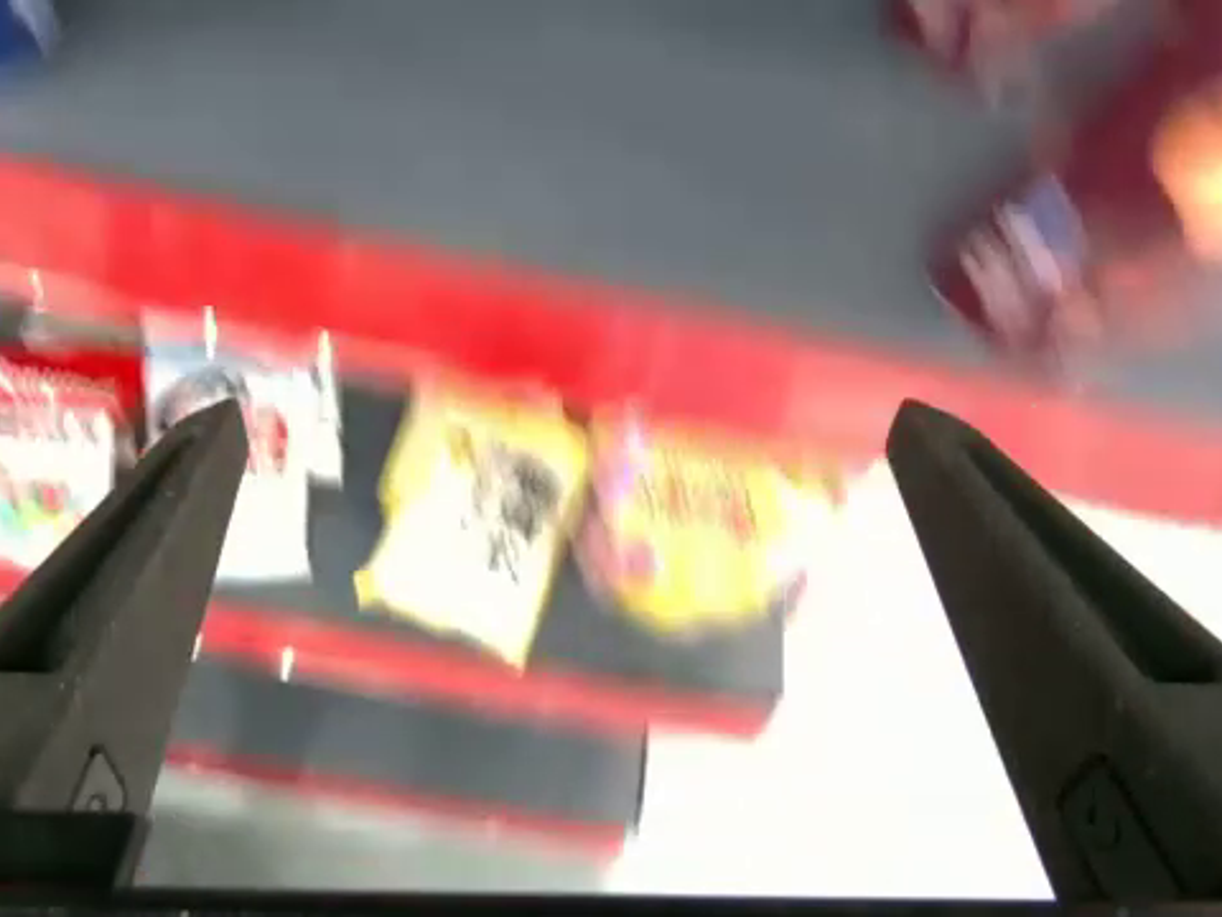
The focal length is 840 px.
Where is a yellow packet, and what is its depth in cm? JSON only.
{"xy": [487, 462], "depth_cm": 68.5}
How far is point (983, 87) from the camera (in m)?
0.341
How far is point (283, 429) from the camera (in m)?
0.646
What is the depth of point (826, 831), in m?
1.103
